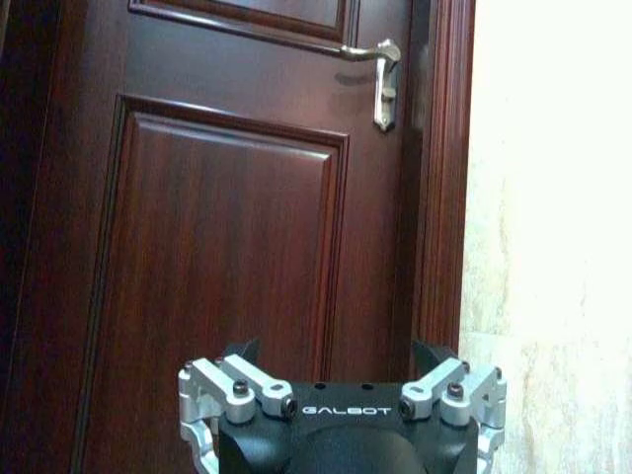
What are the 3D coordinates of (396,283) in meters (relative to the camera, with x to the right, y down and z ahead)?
(0.143, 0.058, 0.605)

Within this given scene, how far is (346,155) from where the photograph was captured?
0.63 m

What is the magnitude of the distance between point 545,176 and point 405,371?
1.184ft

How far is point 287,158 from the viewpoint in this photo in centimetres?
61.5

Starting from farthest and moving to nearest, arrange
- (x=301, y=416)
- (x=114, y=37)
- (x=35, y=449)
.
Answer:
1. (x=114, y=37)
2. (x=35, y=449)
3. (x=301, y=416)

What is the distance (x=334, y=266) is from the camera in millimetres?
613

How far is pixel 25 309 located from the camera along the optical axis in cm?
53.5

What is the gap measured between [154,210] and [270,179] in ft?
0.69

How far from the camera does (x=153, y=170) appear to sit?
1.902ft

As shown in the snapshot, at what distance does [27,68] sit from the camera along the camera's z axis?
1.682 feet

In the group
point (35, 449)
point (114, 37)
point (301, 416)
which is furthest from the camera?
point (114, 37)

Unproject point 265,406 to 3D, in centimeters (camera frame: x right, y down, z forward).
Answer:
(-2.3, 5.2, 13.7)

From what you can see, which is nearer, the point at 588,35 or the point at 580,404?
the point at 580,404

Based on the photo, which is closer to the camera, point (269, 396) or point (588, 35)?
point (269, 396)

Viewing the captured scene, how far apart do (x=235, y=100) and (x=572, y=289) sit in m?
0.66

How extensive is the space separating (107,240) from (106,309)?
89mm

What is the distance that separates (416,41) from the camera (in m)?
0.63

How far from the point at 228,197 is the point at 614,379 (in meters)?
0.72

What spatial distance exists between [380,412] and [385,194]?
0.53 m

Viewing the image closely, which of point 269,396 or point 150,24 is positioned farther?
point 150,24

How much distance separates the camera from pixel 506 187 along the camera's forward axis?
562mm

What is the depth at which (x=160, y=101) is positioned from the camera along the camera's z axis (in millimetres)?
587

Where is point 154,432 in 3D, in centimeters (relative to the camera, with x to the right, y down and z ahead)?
(-28.5, 24.5, 55.7)
